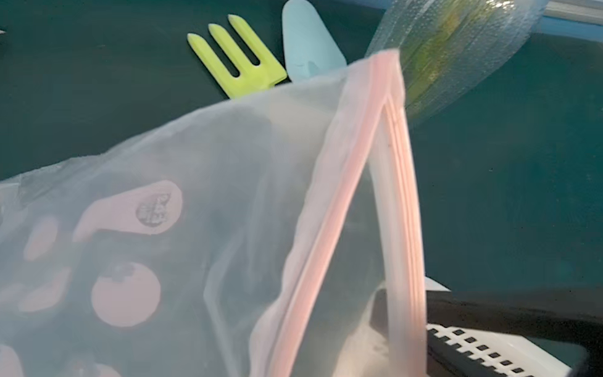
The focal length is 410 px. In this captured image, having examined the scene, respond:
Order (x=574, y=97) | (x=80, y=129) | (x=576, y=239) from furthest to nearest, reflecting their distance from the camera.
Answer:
(x=574, y=97) → (x=576, y=239) → (x=80, y=129)

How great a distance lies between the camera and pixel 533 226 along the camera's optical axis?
474mm

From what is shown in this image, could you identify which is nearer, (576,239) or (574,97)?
(576,239)

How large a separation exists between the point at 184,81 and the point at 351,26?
0.652 ft

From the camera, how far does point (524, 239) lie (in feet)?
1.517

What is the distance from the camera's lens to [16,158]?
1.003 ft

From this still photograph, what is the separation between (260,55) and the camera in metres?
0.413

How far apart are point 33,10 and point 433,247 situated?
0.420 meters

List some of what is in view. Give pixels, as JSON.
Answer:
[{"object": "zipper bag", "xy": [62, 307]}]

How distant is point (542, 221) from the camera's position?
18.90 inches

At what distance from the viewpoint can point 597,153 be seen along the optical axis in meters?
0.554

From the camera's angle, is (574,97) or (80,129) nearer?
(80,129)

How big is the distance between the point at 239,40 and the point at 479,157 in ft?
0.936

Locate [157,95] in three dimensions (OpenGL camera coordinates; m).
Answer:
(-0.131, 0.076, -0.367)

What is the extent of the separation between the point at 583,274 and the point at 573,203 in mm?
79

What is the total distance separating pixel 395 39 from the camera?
34.7 cm

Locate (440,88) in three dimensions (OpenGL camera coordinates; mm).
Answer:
(112, 74, -360)

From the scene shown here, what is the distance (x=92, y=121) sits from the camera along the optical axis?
33.7 centimetres
